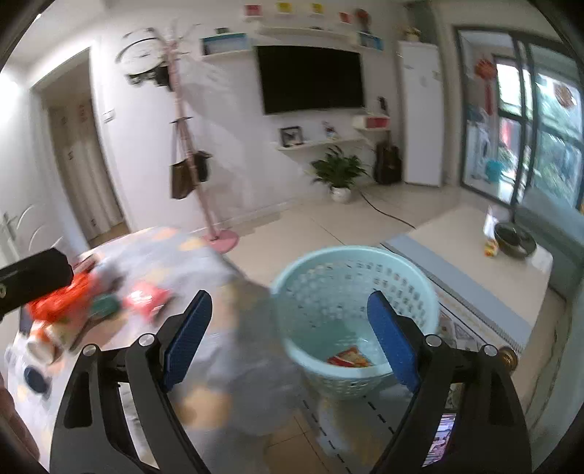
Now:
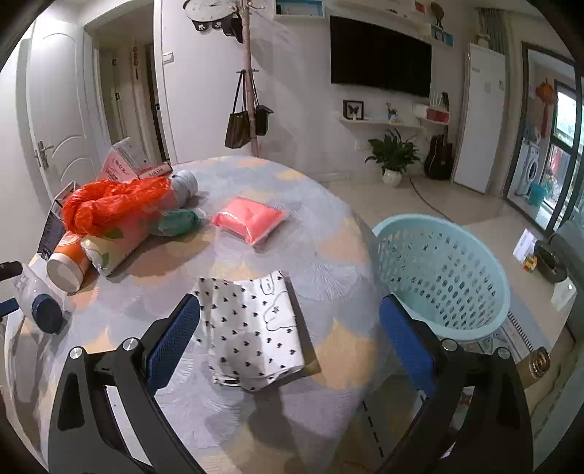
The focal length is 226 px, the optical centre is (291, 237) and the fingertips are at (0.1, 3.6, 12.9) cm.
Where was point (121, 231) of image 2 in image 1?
[68, 318]
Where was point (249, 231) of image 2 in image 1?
[144, 311]
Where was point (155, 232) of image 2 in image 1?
[91, 315]
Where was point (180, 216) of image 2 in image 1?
[103, 302]
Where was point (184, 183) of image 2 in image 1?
[108, 269]
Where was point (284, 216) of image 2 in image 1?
[170, 294]
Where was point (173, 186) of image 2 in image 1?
[98, 276]
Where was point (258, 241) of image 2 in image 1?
[151, 319]
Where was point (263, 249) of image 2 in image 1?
[156, 324]
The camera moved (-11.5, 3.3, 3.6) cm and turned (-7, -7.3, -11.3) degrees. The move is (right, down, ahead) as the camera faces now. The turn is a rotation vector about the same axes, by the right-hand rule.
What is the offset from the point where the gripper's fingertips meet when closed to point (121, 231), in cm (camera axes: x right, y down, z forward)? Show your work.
Same point in image 1: (68, 318)
Lens distortion: too large to triangulate
Depth ≈ 17.9 cm
Right of the camera ≈ -17.1 cm
Down from the camera ≈ -0.6 cm
Offset = (right, down, depth) − fingertips = (-17.1, -0.6, 17.9) − (0.1, 3.6, 12.9) = (-17.2, -4.2, 5.0) cm
Between the fingers? no
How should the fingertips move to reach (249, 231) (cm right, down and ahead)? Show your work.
Same point in image 1: (144, 311)
Lens distortion: too large to triangulate
Depth ≈ 20.0 cm
Right of the camera = (x − centre x) × depth ÷ focal length = (249 − 291) × 20.0 ÷ 226 = -3.7 cm
Down from the camera = (y − centre y) × depth ÷ focal length = (231 − 237) × 20.0 ÷ 226 = -0.5 cm
Offset = (right, down, depth) − fingertips = (-3.7, -0.5, 20.0) − (0.1, 3.6, 12.9) = (-3.8, -4.1, 7.1) cm
Between the fingers? no
